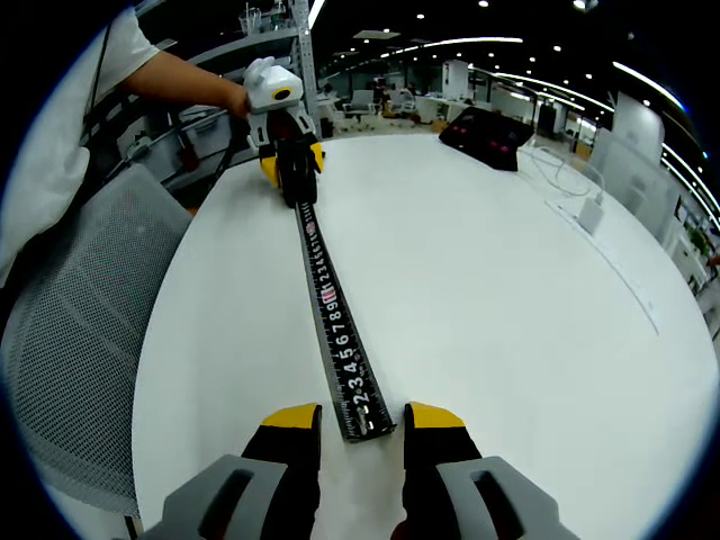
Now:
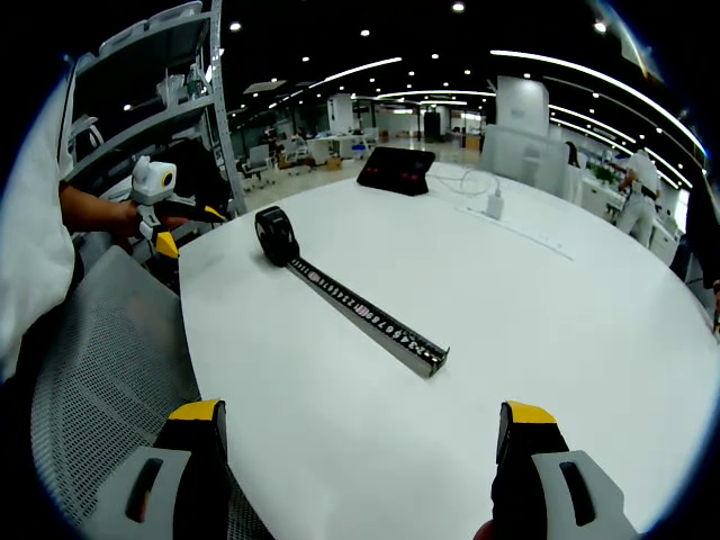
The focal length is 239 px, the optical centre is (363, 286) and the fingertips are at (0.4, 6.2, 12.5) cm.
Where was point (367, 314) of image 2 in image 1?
[330, 302]
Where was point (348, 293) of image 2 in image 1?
[328, 263]
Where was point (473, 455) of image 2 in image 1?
out of view
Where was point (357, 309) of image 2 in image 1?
[323, 290]
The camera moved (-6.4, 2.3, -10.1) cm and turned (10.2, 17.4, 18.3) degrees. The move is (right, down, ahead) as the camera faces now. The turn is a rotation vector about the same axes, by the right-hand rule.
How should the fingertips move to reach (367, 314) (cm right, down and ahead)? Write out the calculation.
Same point in image 1: (330, 302)
Lens distortion: small
Corrected for the turn = (330, 302) rotated by (-10.2, -17.4, -18.3) degrees = (264, 372)
Shift in x = 264 - 367 = -103 px
Pixels from centre = 264 - 363 = -99 px
Depth = (focal length * move right - pixels from centre * move ahead) / shift = (239 * (-6.4) - (-99) * (-10.1)) / (-103) = (-1529.6 - 999.9) / (-103) = -2529.5 / (-103) = 24.6 cm
Right of the camera = (x - centre x) * depth / focal length = (367 - 363) * 24.6 / 239 = 0.4 cm
Down from the camera = (y - centre y) * depth / focal length = (314 - 286) * 24.6 / 239 = 2.9 cm
Offset = (right, down, depth) - fingertips = (0.4, 2.9, 24.6) - (0.4, 6.2, 12.5) = (0.0, -3.3, 12.1) cm
If I closed now, would that point be between the fingertips? no
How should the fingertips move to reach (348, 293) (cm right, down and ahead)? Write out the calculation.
Same point in image 1: (328, 263)
Lens distortion: small
Corrected for the turn = (328, 263) rotated by (-10.2, -17.4, -18.3) degrees = (250, 331)
Shift in x = 250 - 348 = -98 px
Pixels from centre = 250 - 363 = -113 px
Depth = (focal length * move right - pixels from centre * move ahead) / shift = (239 * (-6.4) - (-113) * (-10.1)) / (-98) = (-1529.6 - 1141.3) / (-98) = -2670.9 / (-98) = 27.3 cm
Right of the camera = (x - centre x) * depth / focal length = (348 - 363) * 27.3 / 239 = -1.7 cm
Down from the camera = (y - centre y) * depth / focal length = (293 - 286) * 27.3 / 239 = 0.8 cm
Offset = (right, down, depth) - fingertips = (-1.7, 0.8, 27.3) - (0.4, 6.2, 12.5) = (-2.1, -5.4, 14.8) cm
If I closed now, would that point be between the fingertips? no
